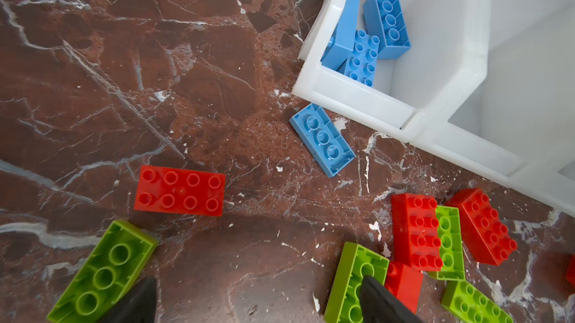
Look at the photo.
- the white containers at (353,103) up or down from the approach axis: up
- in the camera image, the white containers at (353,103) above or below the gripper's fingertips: above
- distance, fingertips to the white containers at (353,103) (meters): 0.165
